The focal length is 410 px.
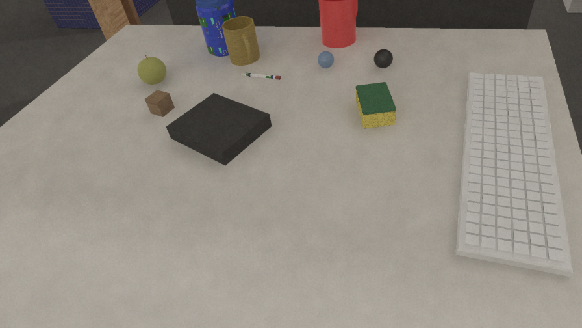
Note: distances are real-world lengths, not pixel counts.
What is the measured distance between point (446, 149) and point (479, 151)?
0.175ft

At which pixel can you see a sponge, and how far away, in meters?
(375,105), 0.739 meters

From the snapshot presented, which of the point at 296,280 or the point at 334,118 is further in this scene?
the point at 334,118

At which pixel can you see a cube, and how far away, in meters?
(160,103), 0.846 meters

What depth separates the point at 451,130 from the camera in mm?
721

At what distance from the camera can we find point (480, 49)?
901 mm

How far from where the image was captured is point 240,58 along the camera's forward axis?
3.180ft

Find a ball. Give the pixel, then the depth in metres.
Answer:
(325,59), 0.899 metres

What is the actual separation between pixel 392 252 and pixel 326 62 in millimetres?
488

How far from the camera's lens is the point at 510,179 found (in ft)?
1.981

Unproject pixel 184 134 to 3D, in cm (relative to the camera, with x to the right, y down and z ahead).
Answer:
(-19.6, -5.4, 75.9)

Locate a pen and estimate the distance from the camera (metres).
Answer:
(262,75), 0.923 metres

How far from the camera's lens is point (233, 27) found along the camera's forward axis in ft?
3.234

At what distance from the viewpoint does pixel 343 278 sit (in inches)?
21.13

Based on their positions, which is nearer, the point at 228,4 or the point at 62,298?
the point at 62,298

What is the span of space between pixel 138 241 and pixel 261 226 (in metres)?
0.188

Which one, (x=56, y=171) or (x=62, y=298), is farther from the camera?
(x=56, y=171)

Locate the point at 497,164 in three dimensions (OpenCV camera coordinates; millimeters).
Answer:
(312, 1, 625)

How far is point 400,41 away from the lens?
97.3 cm

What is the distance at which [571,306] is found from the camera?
47.4cm

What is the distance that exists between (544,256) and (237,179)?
1.483ft
